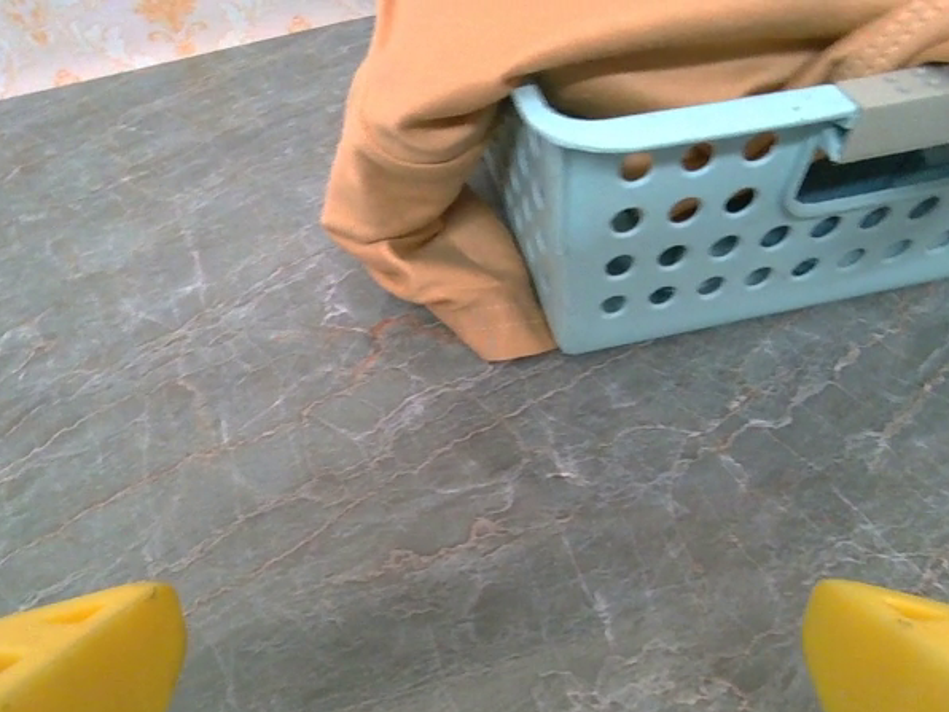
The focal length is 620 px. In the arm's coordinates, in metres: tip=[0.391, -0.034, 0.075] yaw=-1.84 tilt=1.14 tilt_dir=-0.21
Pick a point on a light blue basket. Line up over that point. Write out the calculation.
Light blue basket: pixel (736, 226)
Spot straight below the gripper: (523, 701)
Gap right in the picture ≈ 0.062 m
Gap up in the picture ≈ 0.099 m
Picture right, in the arm's axes = (cos(yaw), sin(yaw)) = (cos(-1.84), sin(-1.84)) = (-0.266, -0.964)
Picture up, in the arm's axes = (-sin(yaw), cos(yaw)) = (0.964, -0.266)
Move = gap right × picture right + gap up × picture up = 0.062 × (-0.266, -0.964) + 0.099 × (0.964, -0.266) = (0.079, -0.086) m
Goal = tip + move = (0.391, -0.034) + (0.079, -0.086) = (0.470, -0.120) m
Length of the move = √(0.079² + (-0.086)²) = 0.117 m
Lined up to begin with (within 0.02 m)? 0.117 ≥ 0.02, so no
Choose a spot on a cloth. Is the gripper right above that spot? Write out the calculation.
Cloth: pixel (443, 62)
Spot straight below the gripper: (523, 701)
Gap right in the picture ≈ -0.008 m
Gap up in the picture ≈ 0.114 m
Picture right, in the arm's axes = (cos(yaw), sin(yaw)) = (cos(-1.84), sin(-1.84)) = (-0.266, -0.964)
Picture up, in the arm's axes = (-sin(yaw), cos(yaw)) = (0.964, -0.266)
Move = gap right × picture right + gap up × picture up = -0.008 × (-0.266, -0.964) + 0.114 × (0.964, -0.266) = (0.112, -0.023) m
Goal = tip + move = (0.391, -0.034) + (0.112, -0.023) = (0.503, -0.057) m
Length of the move = √(0.112² + (-0.023)²) = 0.114 m
Lined up (within 0.02 m)? 0.114 ≥ 0.02, so no
